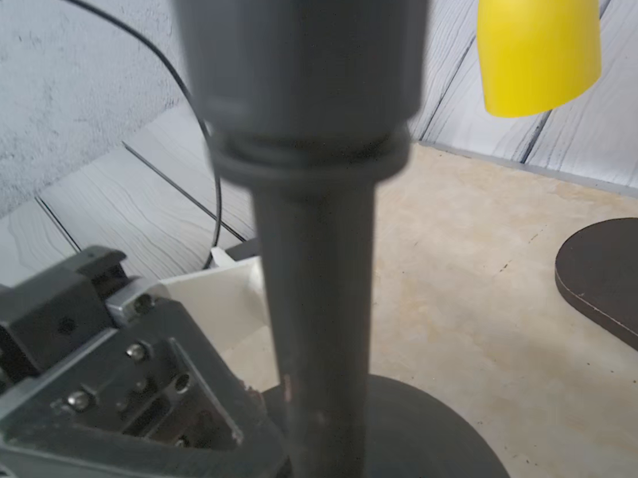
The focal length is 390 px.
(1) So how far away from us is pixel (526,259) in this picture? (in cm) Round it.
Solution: Approx. 41 centimetres.
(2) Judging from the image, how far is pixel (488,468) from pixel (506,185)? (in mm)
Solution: Approx. 481 millimetres.
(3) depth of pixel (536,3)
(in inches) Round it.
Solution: Approx. 10 inches.
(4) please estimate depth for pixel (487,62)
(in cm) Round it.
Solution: Approx. 30 centimetres.
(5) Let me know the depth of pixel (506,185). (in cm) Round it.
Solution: Approx. 52 centimetres.
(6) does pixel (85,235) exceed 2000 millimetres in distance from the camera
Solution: Nope.
